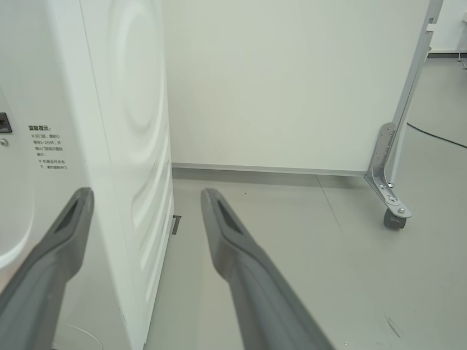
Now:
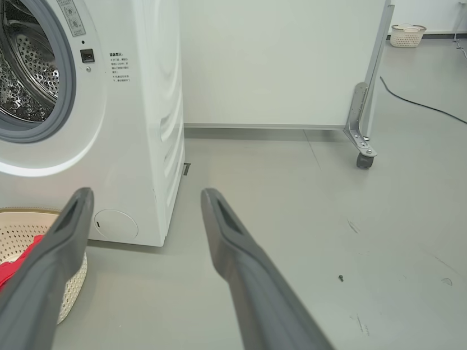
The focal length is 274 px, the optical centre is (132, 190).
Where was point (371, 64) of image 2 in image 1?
[402, 102]
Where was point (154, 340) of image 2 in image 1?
out of view
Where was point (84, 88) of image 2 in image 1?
[2, 168]
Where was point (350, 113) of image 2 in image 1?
[373, 157]
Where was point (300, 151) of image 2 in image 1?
[312, 201]
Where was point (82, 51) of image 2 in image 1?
out of view
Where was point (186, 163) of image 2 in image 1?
[176, 216]
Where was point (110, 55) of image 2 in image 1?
[30, 128]
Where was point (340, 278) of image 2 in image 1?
out of view
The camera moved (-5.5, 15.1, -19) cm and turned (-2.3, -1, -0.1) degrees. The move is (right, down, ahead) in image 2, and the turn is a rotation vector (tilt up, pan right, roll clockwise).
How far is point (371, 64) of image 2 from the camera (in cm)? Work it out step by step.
In image 1: (402, 102)
Lens distortion: too large to triangulate
Depth ≈ 85.8 cm
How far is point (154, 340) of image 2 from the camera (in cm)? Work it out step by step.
In image 1: out of view, so can't triangulate
Depth ≈ 52.8 cm
